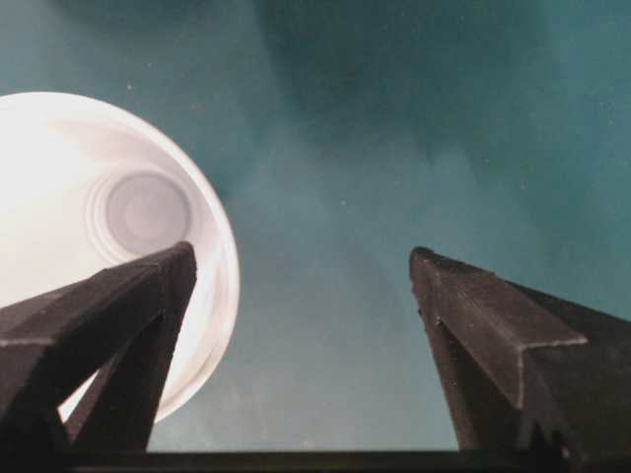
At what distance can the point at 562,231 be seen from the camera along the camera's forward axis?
0.21m

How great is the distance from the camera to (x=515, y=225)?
8.46 inches

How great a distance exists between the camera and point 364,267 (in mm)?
219

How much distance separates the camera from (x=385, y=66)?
203mm

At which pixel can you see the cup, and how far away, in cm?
(108, 228), 21.4 cm

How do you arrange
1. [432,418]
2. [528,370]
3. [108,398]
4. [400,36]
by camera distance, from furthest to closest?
[432,418], [400,36], [108,398], [528,370]

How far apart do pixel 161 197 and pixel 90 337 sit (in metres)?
0.12

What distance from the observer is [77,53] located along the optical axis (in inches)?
7.97

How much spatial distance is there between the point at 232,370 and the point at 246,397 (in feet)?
0.04

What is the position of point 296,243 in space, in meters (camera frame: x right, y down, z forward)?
(-0.005, -0.001, 0.217)

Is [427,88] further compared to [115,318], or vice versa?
[427,88]

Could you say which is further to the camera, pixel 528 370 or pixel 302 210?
pixel 302 210

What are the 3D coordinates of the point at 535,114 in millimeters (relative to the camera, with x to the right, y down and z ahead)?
(72, -42, 206)

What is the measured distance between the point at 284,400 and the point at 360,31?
0.13 metres

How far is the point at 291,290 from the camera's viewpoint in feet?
0.72

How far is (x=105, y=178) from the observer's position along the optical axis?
8.05 inches

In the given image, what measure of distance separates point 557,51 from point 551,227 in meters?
0.06

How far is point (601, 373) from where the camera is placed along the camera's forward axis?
81mm
